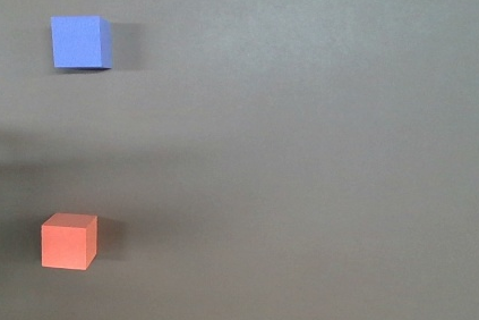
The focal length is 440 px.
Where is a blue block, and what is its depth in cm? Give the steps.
Position in the image: (80, 38)
Edges: (81, 16), (81, 68)
Size in the image = 68 - 16 = 52 px
Actual size ≈ 6.1 cm
Distance = focal length × actual size / size in the image = 440 × 6.1 / 52 = 51.6 cm
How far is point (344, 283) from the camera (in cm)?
65.1
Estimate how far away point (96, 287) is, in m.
0.67
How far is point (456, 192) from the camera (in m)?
0.61
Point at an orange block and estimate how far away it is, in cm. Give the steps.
Position in the image: (68, 234)
Edges: (69, 213), (69, 268)
Size in the image = 268 - 213 = 55 px
Actual size ≈ 7.8 cm
Distance = focal length × actual size / size in the image = 440 × 7.8 / 55 = 62.4 cm
